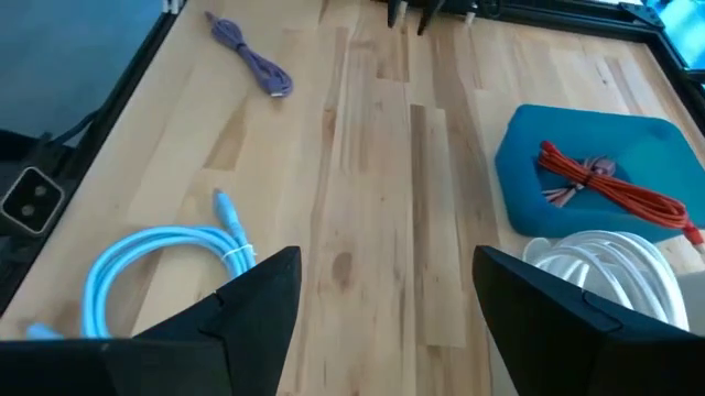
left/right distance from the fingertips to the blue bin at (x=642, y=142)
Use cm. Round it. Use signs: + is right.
+31
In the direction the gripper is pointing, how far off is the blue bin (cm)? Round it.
30
